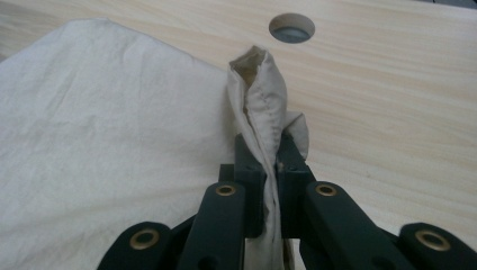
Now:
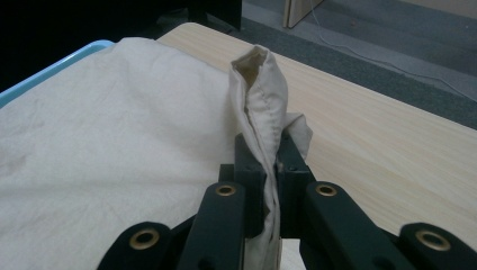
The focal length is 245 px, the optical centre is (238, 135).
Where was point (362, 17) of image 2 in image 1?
out of view
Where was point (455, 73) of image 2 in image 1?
out of view
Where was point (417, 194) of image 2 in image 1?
[199, 40]
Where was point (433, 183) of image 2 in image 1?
[216, 28]
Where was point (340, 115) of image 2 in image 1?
out of view
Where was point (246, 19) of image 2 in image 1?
out of view
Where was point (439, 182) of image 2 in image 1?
[222, 26]
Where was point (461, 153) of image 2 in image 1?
out of view
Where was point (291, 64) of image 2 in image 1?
out of view
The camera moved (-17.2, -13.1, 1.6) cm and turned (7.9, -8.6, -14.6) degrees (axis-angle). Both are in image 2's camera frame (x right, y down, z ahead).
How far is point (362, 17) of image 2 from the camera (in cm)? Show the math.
Same point in image 1: out of view, so can't triangulate
Depth by eye ≈ 177.4 cm
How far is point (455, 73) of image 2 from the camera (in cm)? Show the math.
Same point in image 1: out of view, so can't triangulate
Depth by eye ≈ 139.2 cm
